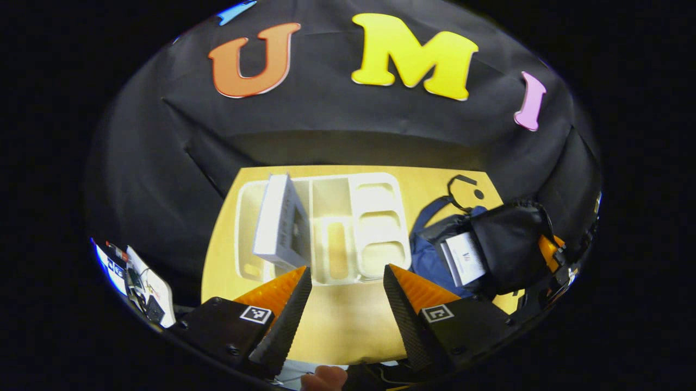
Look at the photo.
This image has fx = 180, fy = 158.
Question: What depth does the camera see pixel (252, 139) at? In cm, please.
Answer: 48.7 cm

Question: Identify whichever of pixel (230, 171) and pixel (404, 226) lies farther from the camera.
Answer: pixel (230, 171)

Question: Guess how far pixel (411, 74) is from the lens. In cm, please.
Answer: 29.5 cm

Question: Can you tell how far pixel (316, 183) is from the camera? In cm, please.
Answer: 34.0 cm

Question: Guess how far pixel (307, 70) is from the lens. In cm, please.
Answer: 30.5 cm

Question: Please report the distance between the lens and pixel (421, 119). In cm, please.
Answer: 41.6 cm

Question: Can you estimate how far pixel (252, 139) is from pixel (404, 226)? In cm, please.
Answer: 54.4 cm

